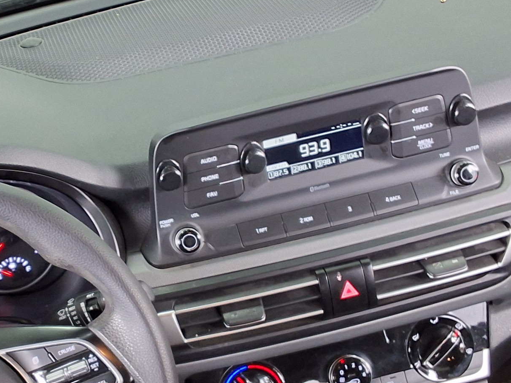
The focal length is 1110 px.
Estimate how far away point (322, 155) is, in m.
0.925
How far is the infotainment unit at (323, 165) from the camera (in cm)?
95.0
